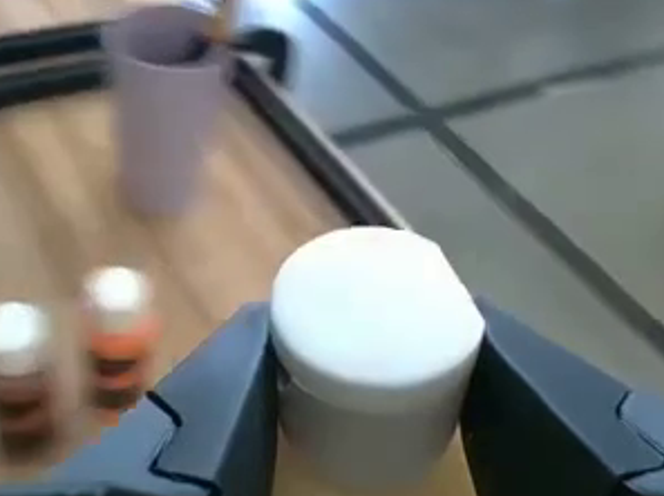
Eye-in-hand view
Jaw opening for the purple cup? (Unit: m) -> ~0.067 meters
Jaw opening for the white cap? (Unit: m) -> ~0.024 meters
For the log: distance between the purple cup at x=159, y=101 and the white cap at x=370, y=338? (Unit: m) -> ~0.380 meters
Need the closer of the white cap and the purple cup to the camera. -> The white cap
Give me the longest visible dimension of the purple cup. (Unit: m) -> ~0.138 meters
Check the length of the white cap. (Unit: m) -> ~0.035 meters
